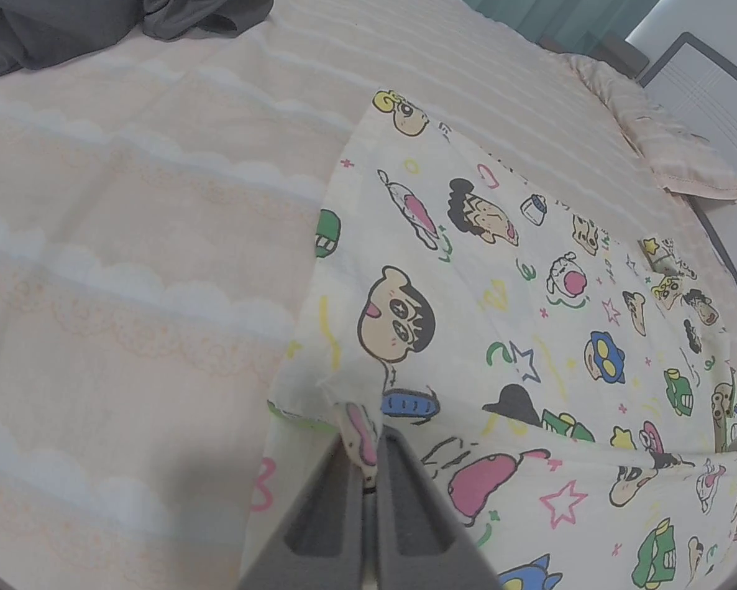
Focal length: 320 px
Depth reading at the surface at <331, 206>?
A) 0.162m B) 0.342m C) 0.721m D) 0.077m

A

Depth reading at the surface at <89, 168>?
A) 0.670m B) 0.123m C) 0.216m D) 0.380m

B

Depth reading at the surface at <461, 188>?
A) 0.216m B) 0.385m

A

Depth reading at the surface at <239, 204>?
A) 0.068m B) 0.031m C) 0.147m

C

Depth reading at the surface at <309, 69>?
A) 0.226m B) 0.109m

A

